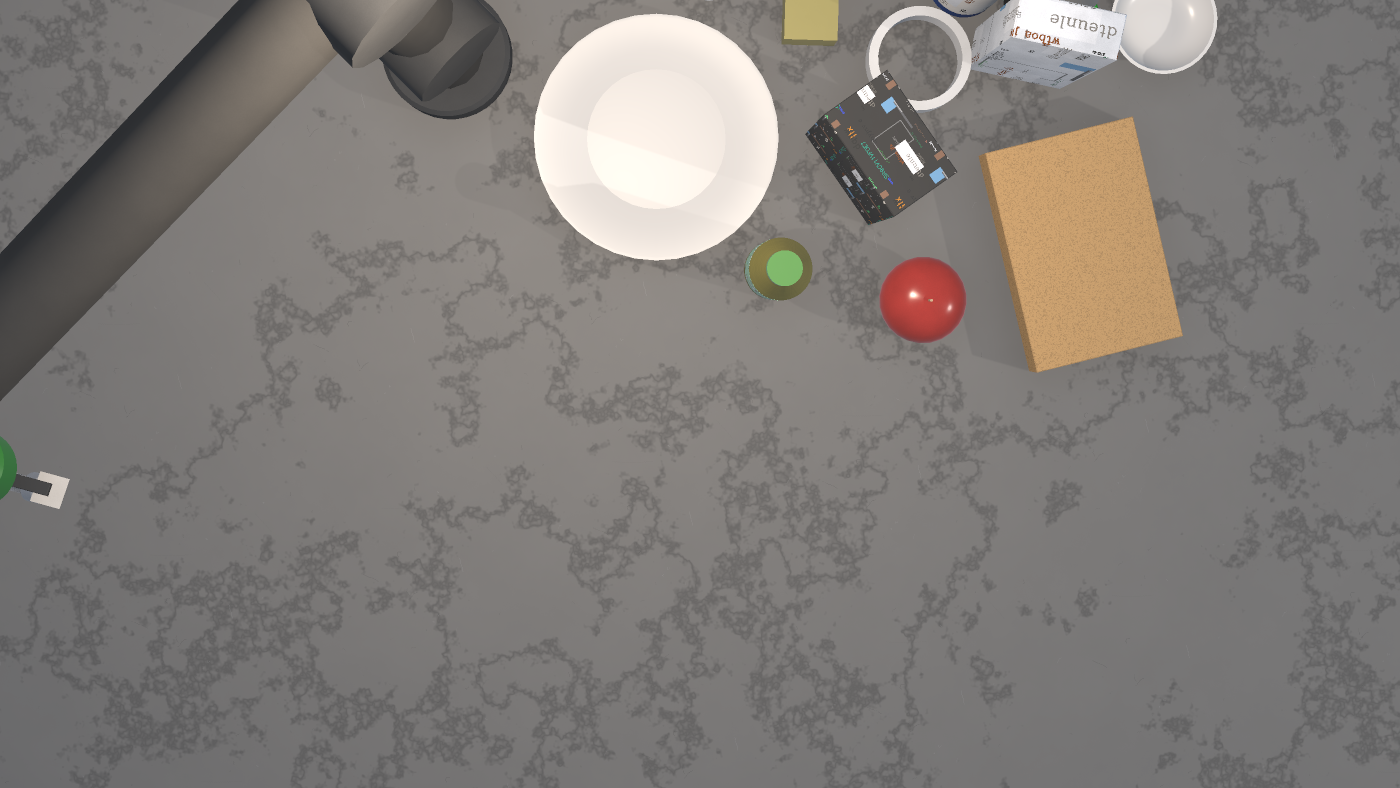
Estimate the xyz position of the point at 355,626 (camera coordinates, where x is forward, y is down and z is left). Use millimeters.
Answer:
(1478, 215, 318)

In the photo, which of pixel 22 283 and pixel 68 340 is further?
pixel 68 340

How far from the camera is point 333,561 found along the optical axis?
1.474m

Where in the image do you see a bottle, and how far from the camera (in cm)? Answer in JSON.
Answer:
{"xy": [778, 269], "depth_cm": 133.9}

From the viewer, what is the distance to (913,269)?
4.631 feet

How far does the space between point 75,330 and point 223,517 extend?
8.47 inches

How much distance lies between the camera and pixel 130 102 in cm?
144.2

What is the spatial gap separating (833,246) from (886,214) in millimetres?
138

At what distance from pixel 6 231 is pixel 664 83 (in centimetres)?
60.9

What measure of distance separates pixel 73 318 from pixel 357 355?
0.409 metres

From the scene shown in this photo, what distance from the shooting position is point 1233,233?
1.478 m

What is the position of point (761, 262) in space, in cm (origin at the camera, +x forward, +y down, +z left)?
(136.3, -11.2, -5.2)

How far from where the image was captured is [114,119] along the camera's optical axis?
144.3 centimetres

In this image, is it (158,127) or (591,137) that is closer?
(158,127)

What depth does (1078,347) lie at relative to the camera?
4.752ft

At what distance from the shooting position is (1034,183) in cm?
143.8

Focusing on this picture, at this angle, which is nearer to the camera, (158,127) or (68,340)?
(158,127)

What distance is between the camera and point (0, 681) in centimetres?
147.2
